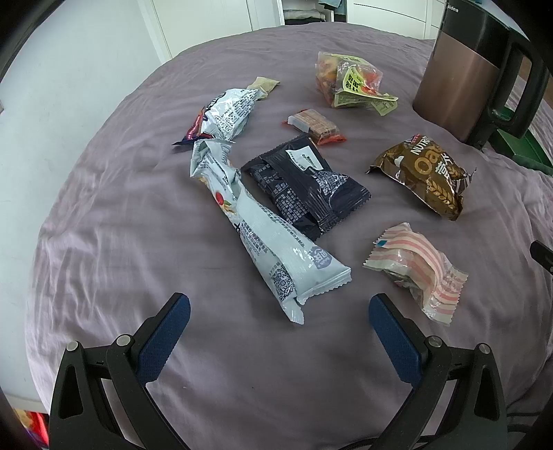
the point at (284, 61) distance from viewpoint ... 12.4 in.
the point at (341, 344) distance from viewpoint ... 4.1 in.
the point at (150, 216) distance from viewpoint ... 6.3 in.
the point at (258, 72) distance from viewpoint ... 11.5 in.
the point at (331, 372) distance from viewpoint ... 3.8 in.
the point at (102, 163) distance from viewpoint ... 8.7 in.
